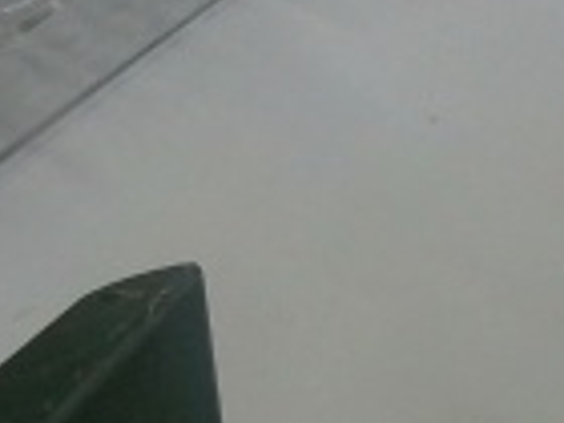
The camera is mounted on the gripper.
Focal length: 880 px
1. Pixel (549, 126) is how far from the camera? Answer in a sentence.
The camera sees pixel (549, 126) at a depth of 0.224 m.
2. For this image, is the camera closer to pixel (243, 126) or not, when compared with pixel (425, 296)? Write 1 for yes and 0 for no.
0
3. How far off is pixel (493, 26) from whoever took this picture? Answer in a sentence.
The z-distance from the camera to pixel (493, 26) is 0.258 m.
4. Guess how far pixel (279, 187) is from the lens. Answer in a sentence.
The distance between the lens and pixel (279, 187) is 0.235 m.
5. the depth at pixel (509, 106)? Answer in a sentence.
From the viewpoint of this photo, pixel (509, 106) is 0.233 m away.
6. How much distance separates the camera from pixel (408, 235)? Answer in a sentence.
The distance between the lens and pixel (408, 235) is 0.211 m.
